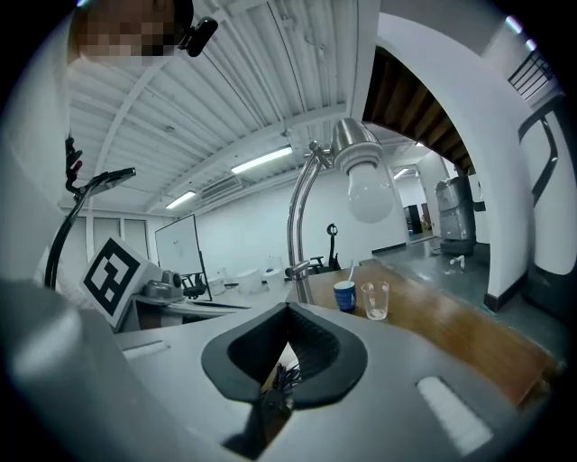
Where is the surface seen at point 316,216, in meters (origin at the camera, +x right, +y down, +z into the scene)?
(0.600, -0.377, 2.960)

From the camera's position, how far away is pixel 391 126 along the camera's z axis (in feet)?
4.908

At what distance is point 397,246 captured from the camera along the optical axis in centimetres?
254.3

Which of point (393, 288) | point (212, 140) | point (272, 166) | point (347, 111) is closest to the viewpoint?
point (393, 288)

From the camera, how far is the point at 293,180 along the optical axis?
9.999 ft

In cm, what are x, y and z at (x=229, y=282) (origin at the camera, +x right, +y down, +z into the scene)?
(-169.9, 140.2, 352.7)

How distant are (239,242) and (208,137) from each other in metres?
2.454

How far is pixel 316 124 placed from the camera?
1.801 metres

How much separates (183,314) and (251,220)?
3.374m

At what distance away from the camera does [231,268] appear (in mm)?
3504

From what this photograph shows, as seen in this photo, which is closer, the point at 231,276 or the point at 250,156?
the point at 250,156

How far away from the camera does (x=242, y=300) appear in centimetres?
260.5

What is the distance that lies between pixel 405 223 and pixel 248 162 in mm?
3393

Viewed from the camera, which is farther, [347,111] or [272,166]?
[272,166]

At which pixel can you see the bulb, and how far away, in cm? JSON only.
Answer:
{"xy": [370, 199], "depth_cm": 12.1}

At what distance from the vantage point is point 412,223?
2.947m

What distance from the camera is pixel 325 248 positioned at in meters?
2.934

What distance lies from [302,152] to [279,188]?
3.272 feet
